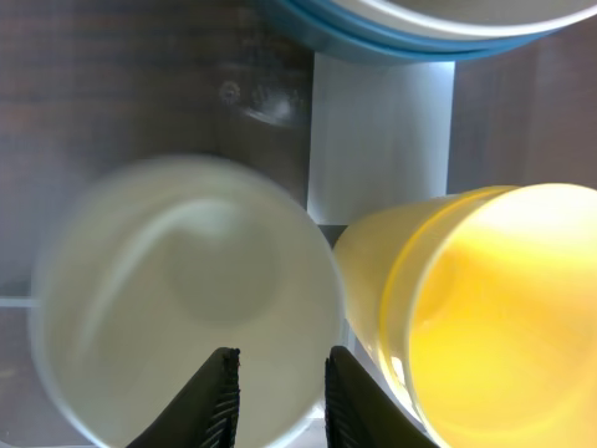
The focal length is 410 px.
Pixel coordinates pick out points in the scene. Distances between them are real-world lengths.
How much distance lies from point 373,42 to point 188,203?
9.5cm

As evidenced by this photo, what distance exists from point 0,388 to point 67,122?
124mm

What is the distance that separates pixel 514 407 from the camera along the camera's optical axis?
0.13 m

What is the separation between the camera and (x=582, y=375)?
0.13 m

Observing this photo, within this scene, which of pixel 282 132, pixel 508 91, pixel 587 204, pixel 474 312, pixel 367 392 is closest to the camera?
pixel 367 392

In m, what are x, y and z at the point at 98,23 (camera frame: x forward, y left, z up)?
(0.166, 0.085, 0.086)

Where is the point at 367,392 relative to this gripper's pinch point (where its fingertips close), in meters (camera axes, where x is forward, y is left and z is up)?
(-0.025, -0.019, 0.005)

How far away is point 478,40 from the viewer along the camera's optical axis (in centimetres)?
11.2

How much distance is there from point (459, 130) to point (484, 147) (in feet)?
0.05

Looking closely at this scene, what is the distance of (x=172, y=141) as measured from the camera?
17.7cm

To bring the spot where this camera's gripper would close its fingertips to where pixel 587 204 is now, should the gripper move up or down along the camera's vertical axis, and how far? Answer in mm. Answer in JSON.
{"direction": "up", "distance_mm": 39}

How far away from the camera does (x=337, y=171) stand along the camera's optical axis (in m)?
0.20

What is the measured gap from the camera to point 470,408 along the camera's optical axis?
0.13 m

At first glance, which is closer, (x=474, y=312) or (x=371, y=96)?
(x=474, y=312)

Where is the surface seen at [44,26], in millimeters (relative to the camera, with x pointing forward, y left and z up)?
(161, 107, 83)

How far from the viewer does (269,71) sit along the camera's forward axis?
183mm

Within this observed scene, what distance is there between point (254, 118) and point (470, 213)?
0.11 meters

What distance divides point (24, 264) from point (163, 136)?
0.274 feet

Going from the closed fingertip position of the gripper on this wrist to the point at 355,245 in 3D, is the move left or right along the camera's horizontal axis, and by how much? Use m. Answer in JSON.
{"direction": "right", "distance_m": 0.029}

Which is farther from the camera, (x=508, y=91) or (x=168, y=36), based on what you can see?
(x=508, y=91)

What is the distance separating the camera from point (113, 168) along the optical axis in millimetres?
173

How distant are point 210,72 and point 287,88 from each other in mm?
35

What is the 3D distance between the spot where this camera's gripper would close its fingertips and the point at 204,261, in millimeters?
89

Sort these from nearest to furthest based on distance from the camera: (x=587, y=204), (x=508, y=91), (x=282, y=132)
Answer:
(x=587, y=204) → (x=282, y=132) → (x=508, y=91)

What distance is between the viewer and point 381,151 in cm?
19.8

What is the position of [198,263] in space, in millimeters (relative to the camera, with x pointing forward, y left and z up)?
(175, 44, -17)

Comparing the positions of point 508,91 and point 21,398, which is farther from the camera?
point 508,91
